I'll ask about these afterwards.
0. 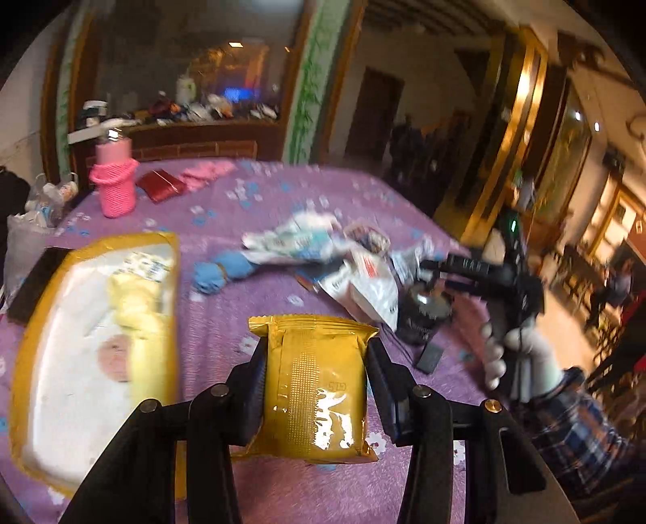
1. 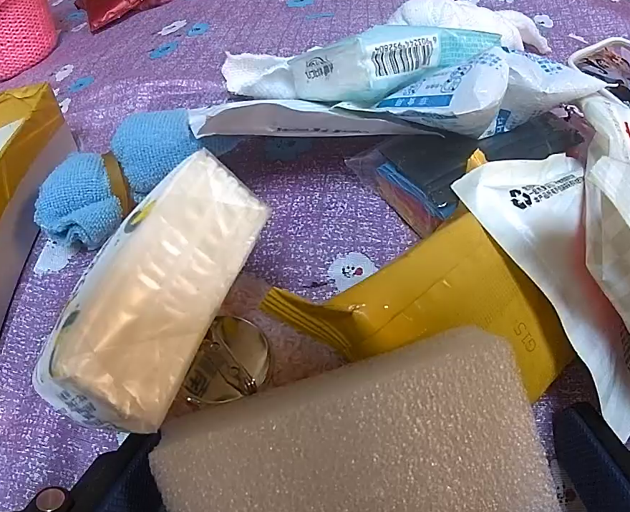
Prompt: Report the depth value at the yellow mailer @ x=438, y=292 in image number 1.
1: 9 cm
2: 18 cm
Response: 1

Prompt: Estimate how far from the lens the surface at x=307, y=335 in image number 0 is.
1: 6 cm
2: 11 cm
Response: 2

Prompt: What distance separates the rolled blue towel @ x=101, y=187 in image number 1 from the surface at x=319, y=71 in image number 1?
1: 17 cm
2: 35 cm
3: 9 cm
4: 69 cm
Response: 3

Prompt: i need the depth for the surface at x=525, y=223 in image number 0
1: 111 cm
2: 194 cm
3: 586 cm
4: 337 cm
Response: 2

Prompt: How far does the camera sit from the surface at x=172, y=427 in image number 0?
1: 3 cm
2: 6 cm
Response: 2

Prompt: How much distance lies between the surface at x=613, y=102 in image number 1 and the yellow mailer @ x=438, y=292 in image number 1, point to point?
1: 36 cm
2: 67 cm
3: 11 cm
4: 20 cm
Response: 3

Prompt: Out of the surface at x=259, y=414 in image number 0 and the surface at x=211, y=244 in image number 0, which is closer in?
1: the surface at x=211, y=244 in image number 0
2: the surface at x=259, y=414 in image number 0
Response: 2

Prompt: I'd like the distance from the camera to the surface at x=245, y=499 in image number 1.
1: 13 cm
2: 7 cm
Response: 2

